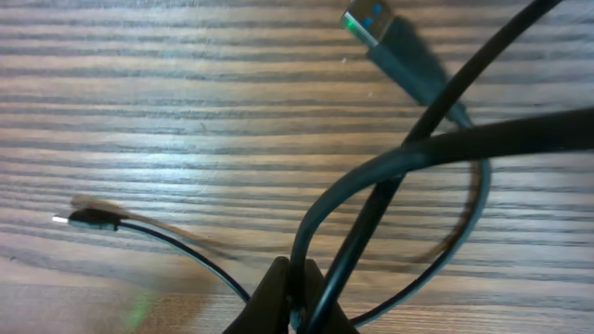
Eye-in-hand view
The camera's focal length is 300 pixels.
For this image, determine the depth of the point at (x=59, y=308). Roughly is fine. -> 20 centimeters or so.
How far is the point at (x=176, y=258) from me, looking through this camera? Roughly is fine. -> It's about 16 centimeters away.
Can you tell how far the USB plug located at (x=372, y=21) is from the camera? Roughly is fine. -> Its depth is about 9 centimeters.
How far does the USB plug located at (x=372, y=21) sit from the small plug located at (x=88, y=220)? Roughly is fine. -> I'd say 16 centimeters.
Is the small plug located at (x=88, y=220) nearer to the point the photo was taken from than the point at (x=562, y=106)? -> nope
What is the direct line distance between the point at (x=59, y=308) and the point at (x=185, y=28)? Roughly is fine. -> Estimated: 21 centimeters.
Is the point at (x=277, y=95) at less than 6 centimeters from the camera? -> nope
